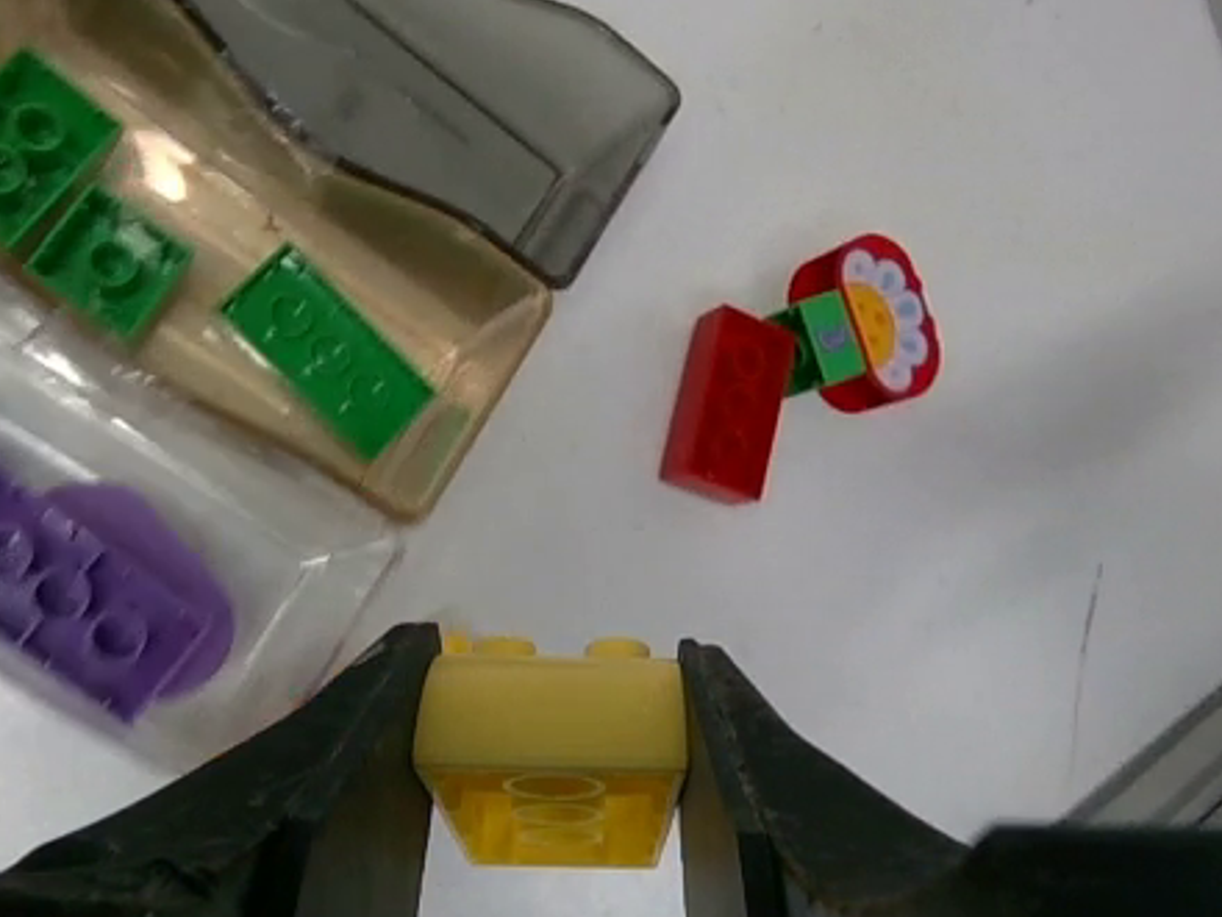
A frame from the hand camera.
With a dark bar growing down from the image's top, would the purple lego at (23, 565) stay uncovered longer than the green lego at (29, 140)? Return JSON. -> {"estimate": "yes"}
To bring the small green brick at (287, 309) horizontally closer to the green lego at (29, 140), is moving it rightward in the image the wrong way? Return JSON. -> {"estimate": "yes"}
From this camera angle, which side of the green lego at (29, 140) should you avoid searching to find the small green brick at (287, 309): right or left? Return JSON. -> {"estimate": "left"}
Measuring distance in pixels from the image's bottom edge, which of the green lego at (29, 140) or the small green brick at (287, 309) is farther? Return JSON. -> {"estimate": "the green lego"}
